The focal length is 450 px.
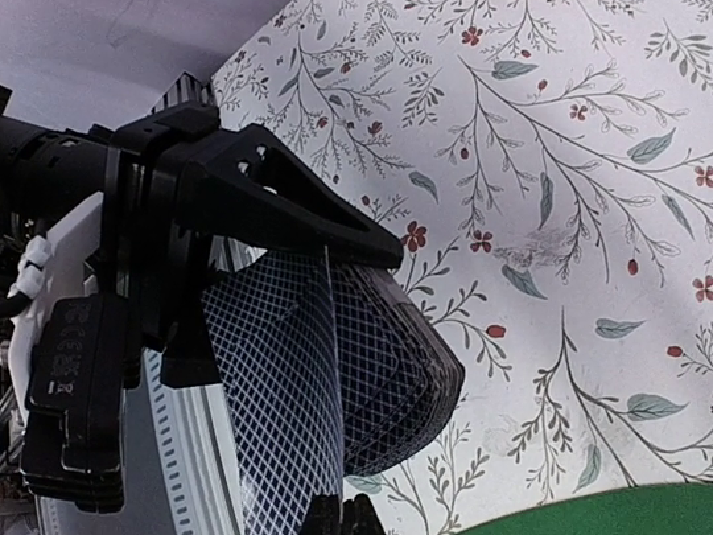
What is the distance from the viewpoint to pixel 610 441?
19.1 centimetres

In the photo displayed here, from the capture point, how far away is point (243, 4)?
0.497 metres

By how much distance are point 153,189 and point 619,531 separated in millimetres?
252

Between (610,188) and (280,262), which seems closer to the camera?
(280,262)

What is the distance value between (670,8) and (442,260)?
0.786 ft

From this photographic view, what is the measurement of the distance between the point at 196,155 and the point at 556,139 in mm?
214

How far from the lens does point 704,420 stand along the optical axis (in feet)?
0.546

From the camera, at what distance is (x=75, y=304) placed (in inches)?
3.92

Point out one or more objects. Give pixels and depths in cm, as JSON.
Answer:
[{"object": "deck", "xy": [406, 363], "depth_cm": 12.5}]

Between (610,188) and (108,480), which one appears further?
(610,188)

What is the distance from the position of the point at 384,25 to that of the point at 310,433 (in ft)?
1.156

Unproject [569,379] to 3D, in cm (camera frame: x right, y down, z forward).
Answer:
(11.2, 5.7, 21.3)

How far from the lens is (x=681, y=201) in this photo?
199mm

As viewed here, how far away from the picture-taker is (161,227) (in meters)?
0.131

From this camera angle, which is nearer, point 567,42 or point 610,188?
point 610,188

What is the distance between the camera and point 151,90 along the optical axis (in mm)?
558

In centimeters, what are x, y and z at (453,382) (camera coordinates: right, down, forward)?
(2.8, 3.3, 12.5)

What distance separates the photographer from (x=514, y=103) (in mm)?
271
